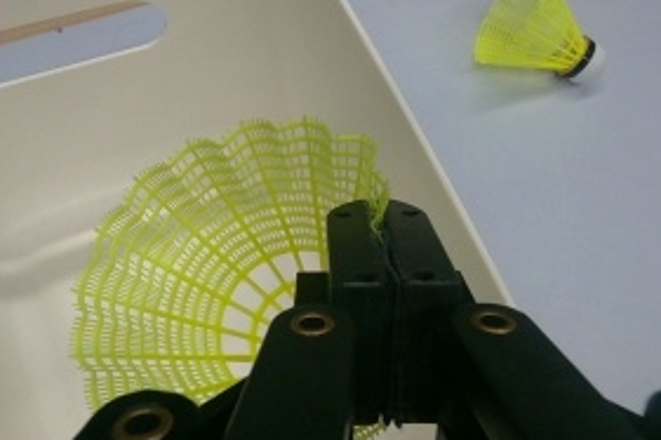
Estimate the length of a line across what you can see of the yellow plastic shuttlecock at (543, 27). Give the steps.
True size ≈ 6.6 cm
Endpoints: (488, 16), (589, 37)
Size in the image = √((589 − 488)² + (37 − 16)²) = 103 px
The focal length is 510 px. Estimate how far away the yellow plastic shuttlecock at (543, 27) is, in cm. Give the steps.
Depth = focal length × true size / size in the image = 510 × 6.6 / 103 = 32.7 cm
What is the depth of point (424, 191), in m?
0.15
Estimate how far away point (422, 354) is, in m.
0.09
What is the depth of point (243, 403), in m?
0.06
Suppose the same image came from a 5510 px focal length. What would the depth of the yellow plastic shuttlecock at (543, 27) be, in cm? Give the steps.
Depth = focal length × true size / size in the image = 5510 × 6.6 / 103 = 353.1 cm
